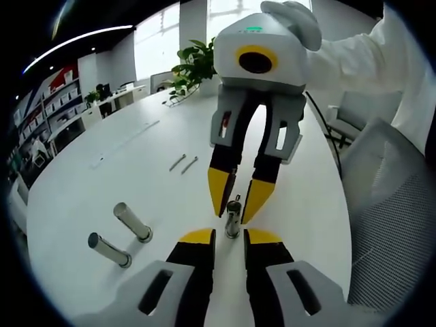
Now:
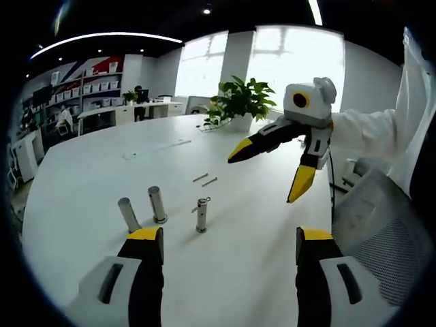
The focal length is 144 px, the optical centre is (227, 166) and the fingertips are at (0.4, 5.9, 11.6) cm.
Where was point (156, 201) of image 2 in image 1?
[128, 219]
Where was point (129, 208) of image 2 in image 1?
[102, 243]
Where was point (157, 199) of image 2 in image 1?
[129, 217]
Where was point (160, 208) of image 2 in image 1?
[137, 225]
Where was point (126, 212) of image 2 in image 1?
[101, 250]
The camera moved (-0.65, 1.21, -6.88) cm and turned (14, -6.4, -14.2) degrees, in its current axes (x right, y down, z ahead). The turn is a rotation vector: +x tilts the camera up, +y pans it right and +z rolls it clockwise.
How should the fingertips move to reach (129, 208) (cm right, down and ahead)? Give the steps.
In image 1: (102, 243)
Lens distortion: too large to triangulate
Estimated depth ≈ 15.7 cm
Right of the camera ≈ -13.4 cm
Down from the camera ≈ 5.8 cm
Offset = (right, down, depth) - fingertips = (-13.4, 5.8, 15.7) - (0.4, 5.9, 11.6) = (-13.8, -0.1, 4.1) cm
Would the fingertips close on that exact spot? no
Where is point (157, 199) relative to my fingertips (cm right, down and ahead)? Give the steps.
In image 1: (129, 217)
Lens distortion: large, but it has little effect on this depth
Without the rotation = (129, 217) rotated by (-14, 6.4, 14.2) degrees = (129, 229)
Disparity in y = 229 - 199 = 30 px
Pixels from centre = 229 - 166 = 63 px
Depth = (focal length * move down - pixels from centre * move ahead) / disparity = (144 * 1.21 - 63 * (-6.88)) / 30 = (174.24 - (-433.44)) / 30 = 607.68 / 30 = 20.3 cm
Right of the camera ≈ -11.0 cm
Down from the camera ≈ 5.3 cm
Offset = (right, down, depth) - fingertips = (-11.0, 5.3, 20.3) - (0.4, 5.9, 11.6) = (-11.4, -0.6, 8.7) cm
Would the fingertips close on that exact spot? no
